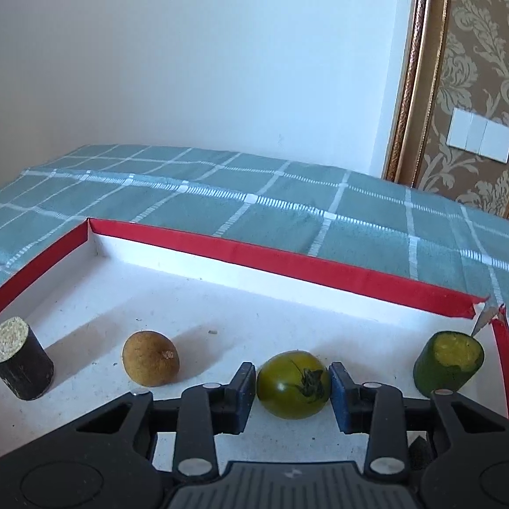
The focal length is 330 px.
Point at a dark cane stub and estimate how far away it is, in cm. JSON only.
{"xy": [19, 358], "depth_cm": 12.2}
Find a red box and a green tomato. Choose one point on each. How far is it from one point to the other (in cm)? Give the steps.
Red box: pixel (339, 274), depth ≈ 21.0 cm
Green tomato: pixel (294, 385), depth ≈ 12.5 cm
Gap in the image plane ≈ 5.6 cm
Depth gap = 21.0 - 12.5 = 8.5 cm
Distance = √(gap in the image plane² + depth gap²) = √(5.6² + 8.5²) = 10.2 cm
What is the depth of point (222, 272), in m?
0.225
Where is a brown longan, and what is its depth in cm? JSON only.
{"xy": [151, 358], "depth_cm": 14.8}
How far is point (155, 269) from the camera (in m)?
0.236
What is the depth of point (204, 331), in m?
0.195
